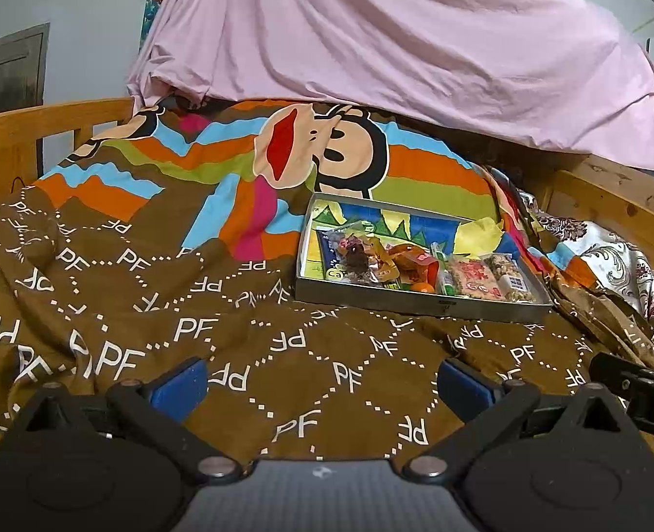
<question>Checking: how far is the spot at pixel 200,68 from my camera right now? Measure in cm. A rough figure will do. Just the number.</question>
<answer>77</answer>
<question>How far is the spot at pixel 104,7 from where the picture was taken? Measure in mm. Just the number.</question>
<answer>843</answer>
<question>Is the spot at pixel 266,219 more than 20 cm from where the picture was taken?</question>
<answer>yes</answer>
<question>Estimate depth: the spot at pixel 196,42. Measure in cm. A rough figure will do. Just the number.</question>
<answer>75</answer>
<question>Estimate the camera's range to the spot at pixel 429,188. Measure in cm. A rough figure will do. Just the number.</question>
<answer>67</answer>
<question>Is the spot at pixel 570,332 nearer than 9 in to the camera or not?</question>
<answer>no</answer>
